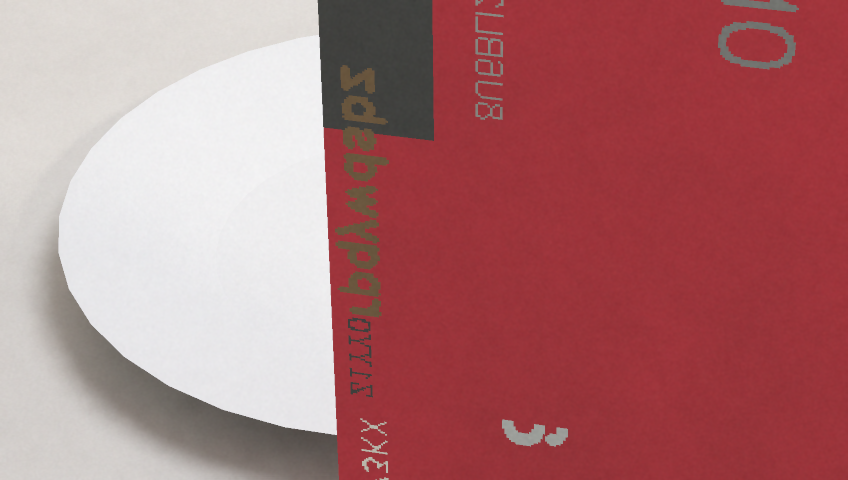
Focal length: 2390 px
Query: Where along the depth axis is pixel x=168, y=279, counting from the camera in cm? Return JSON.
Result: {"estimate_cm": 62.8}
Query: Where along the depth axis is pixel x=36, y=138, counting from the camera in cm? Return JSON.
Result: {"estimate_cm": 70.1}
Query: Where along the depth axis is pixel x=730, y=380, counting from the camera in cm? Return JSON.
Result: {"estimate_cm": 38.0}
Query: Where along the depth axis is pixel x=628, y=439, counting from the camera in cm? Return JSON.
Result: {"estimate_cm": 39.2}
